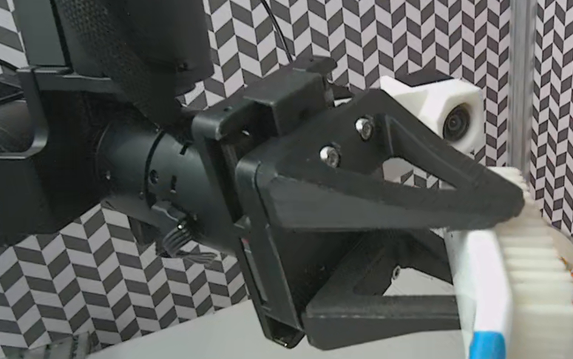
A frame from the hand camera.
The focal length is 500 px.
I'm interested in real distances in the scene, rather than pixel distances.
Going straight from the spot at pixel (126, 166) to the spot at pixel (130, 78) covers 3.6 cm.
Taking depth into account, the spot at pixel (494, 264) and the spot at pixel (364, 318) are 5.4 cm apart.
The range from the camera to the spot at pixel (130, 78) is 21.3 cm.
